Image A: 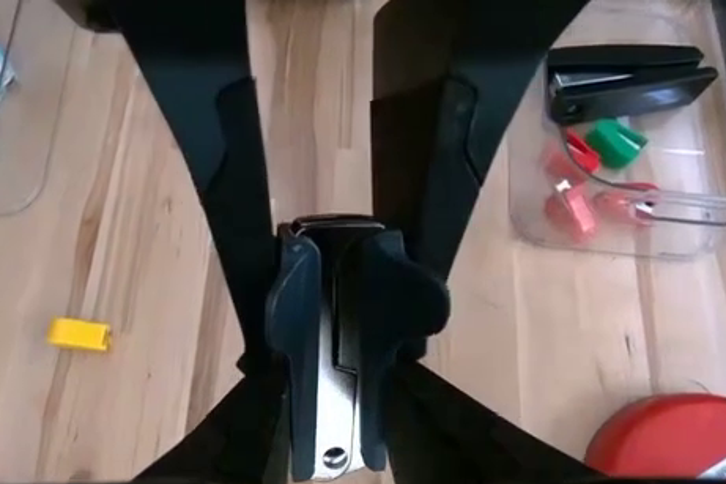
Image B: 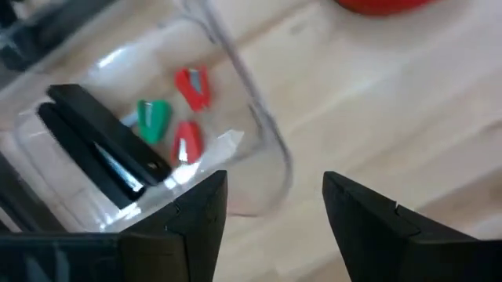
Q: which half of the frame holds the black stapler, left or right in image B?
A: left
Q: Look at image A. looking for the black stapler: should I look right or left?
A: right
